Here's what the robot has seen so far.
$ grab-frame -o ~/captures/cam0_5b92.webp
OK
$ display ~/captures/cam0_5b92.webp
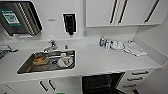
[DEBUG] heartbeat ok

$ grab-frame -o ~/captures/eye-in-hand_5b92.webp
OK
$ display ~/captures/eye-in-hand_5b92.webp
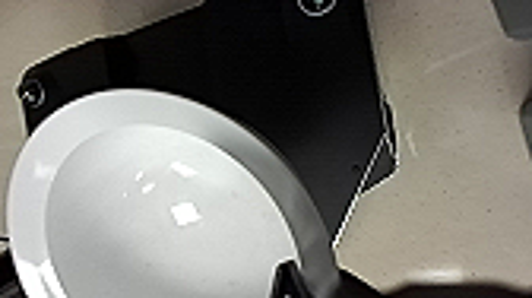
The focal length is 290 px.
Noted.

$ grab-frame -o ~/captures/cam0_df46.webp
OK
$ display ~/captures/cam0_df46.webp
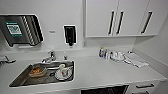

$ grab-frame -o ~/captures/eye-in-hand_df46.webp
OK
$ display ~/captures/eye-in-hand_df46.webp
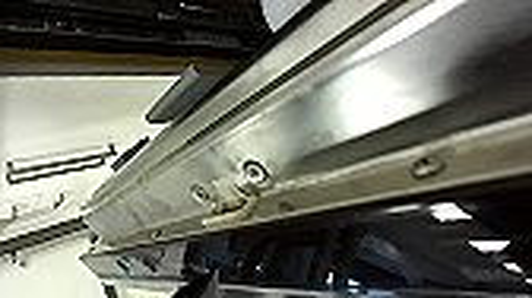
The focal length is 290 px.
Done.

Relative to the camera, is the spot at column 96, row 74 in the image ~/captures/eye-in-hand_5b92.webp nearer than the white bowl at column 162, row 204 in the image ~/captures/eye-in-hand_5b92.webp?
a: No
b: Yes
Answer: a
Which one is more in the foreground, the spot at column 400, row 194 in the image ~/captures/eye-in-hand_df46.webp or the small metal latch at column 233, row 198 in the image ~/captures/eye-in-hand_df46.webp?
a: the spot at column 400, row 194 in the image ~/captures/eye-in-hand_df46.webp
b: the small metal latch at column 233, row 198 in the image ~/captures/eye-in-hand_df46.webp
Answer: a
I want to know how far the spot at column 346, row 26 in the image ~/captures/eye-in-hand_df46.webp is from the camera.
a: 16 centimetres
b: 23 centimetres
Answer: a
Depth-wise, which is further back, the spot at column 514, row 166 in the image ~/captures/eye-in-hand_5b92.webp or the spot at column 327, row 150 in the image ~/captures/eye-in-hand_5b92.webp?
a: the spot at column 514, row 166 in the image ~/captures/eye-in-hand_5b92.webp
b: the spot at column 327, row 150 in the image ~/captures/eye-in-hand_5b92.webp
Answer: a
